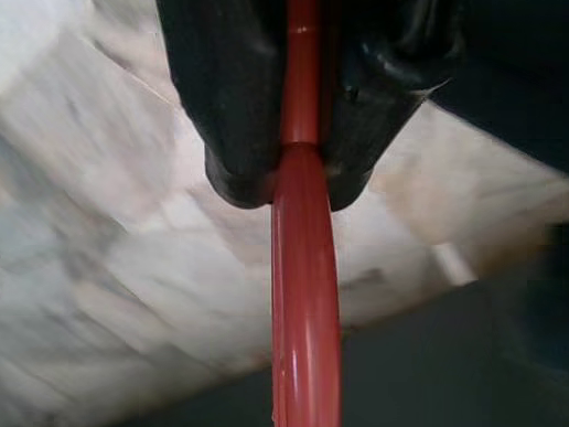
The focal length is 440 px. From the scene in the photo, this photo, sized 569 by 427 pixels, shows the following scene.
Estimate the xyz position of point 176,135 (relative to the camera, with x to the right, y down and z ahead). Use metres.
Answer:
(-0.191, -0.139, 0.783)

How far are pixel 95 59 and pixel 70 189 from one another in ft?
0.82

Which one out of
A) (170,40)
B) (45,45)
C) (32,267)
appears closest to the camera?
(170,40)

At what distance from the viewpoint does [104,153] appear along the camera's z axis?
78.8 centimetres

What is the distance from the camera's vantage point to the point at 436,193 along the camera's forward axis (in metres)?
0.90

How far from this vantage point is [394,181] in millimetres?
872

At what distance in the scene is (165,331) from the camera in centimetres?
103.4

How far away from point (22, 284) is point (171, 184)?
39.9cm

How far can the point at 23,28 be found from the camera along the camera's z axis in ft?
2.18

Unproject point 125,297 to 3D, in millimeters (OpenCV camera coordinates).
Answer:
(-353, 185, 960)

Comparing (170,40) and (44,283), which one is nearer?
(170,40)

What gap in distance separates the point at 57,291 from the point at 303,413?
1008mm

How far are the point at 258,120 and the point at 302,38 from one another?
13 millimetres

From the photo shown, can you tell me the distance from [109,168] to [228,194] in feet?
2.57

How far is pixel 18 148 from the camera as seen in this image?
2.511ft

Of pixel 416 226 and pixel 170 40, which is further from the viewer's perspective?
pixel 416 226

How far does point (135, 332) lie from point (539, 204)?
95.3 centimetres

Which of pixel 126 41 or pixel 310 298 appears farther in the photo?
pixel 126 41

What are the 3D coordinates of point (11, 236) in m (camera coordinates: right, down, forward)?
(-0.535, 0.045, 0.848)

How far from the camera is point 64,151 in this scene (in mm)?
778

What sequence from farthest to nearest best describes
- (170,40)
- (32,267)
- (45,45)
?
(32,267) > (45,45) > (170,40)

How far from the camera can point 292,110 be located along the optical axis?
0.07m

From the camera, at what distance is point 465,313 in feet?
2.52
